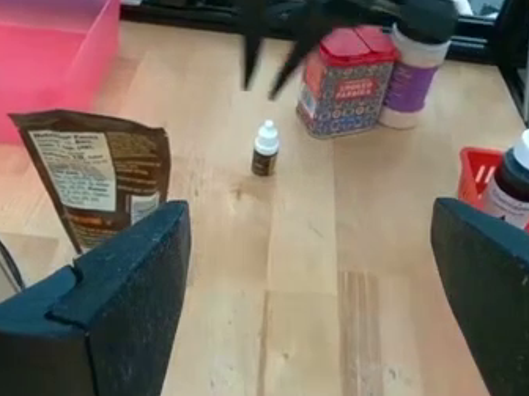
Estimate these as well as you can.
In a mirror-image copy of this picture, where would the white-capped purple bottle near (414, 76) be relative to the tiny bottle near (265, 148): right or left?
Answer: Left
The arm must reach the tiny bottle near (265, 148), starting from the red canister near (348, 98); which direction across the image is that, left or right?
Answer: Left
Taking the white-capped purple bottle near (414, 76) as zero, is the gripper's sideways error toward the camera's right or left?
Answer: Left
